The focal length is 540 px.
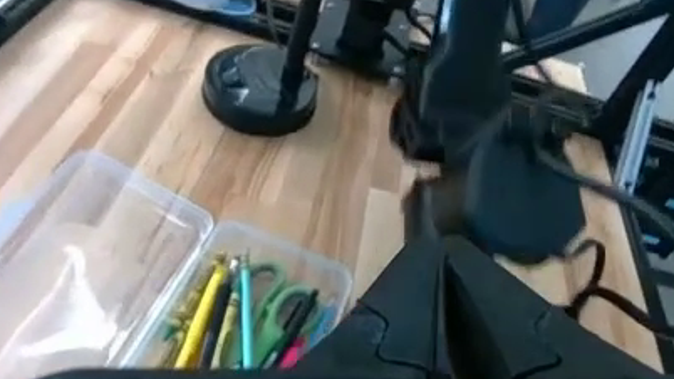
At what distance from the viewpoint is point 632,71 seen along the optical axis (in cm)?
66.4

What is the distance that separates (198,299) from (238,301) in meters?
0.03

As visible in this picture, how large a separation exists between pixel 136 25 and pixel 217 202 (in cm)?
28.2

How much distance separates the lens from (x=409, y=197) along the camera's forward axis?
36.9 cm

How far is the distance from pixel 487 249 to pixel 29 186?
0.41 meters

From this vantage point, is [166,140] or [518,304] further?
[166,140]

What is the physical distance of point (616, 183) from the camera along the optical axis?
67.8cm

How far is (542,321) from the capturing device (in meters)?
0.07

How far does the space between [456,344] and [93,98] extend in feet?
1.88

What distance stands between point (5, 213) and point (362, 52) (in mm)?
431

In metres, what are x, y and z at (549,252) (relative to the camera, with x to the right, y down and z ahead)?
(0.107, 0.032, 0.264)

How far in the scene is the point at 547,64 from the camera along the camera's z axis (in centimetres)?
82.4

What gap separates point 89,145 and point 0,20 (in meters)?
0.18

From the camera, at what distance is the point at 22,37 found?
2.007 ft

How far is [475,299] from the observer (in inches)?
3.00

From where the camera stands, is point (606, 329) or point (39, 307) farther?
point (606, 329)

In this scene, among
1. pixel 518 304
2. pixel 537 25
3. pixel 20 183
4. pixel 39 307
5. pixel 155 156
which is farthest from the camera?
pixel 537 25

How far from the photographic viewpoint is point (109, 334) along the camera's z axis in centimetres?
42.7

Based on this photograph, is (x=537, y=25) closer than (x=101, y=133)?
No

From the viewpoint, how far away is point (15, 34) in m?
0.61

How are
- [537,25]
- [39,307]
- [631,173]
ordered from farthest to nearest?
[537,25], [631,173], [39,307]

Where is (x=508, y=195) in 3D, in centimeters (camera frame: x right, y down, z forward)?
(8.7, 0.3, 26.6)

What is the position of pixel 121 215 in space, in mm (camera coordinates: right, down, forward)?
(-186, 22, 496)
